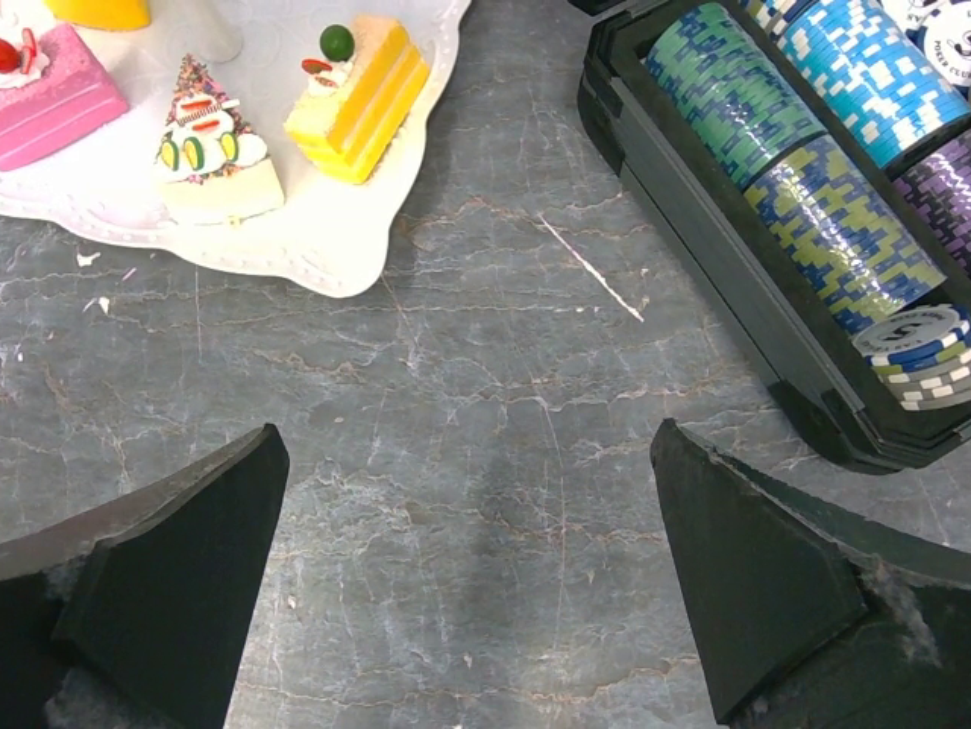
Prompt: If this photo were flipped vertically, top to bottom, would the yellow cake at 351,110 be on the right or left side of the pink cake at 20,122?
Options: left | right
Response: right

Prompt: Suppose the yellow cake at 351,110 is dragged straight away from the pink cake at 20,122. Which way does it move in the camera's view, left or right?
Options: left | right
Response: right

